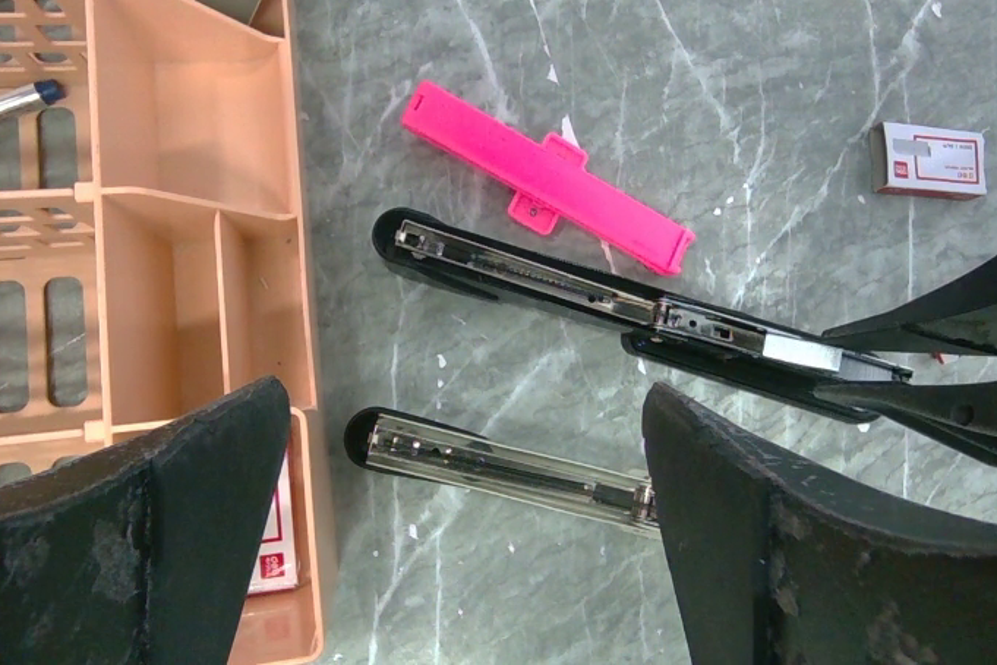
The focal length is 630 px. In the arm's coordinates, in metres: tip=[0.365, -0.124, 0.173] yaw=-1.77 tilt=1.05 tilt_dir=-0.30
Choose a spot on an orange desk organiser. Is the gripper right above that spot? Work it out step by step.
Orange desk organiser: pixel (173, 229)
Spot straight below the gripper: (416, 403)
Gap right in the image ≈ -0.105 m
Gap up in the image ≈ 0.069 m
Image right, in the arm's axes = (cos(yaw), sin(yaw)) = (cos(-1.77), sin(-1.77)) = (-0.198, -0.980)
Image up, in the arm's axes = (-sin(yaw), cos(yaw)) = (0.980, -0.198)
Move = gap right * image right + gap up * image up = -0.105 * (-0.198, -0.980) + 0.069 * (0.980, -0.198) = (0.088, 0.089) m
Target = tip + move = (0.365, -0.124) + (0.088, 0.089) = (0.453, -0.035) m
Length of the move = sqrt(0.088^2 + 0.089^2) = 0.125 m
Lined up (within 0.02 m)? 0.125 >= 0.02, so no
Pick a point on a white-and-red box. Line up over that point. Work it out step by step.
White-and-red box: pixel (927, 160)
Spot straight below the gripper: (416, 403)
Gap right in the image ≈ 0.290 m
Gap up in the image ≈ 0.144 m
Image right, in the arm's axes = (cos(yaw), sin(yaw)) = (cos(-1.77), sin(-1.77)) = (-0.198, -0.980)
Image up, in the arm's axes = (-sin(yaw), cos(yaw)) = (0.980, -0.198)
Move = gap right * image right + gap up * image up = 0.290 * (-0.198, -0.980) + 0.144 * (0.980, -0.198) = (0.084, -0.313) m
Target = tip + move = (0.365, -0.124) + (0.084, -0.313) = (0.449, -0.437) m
Length of the move = sqrt(0.084^2 + (-0.313)^2) = 0.324 m
Lined up before moving (within 0.02 m)? 0.324 >= 0.02, so no
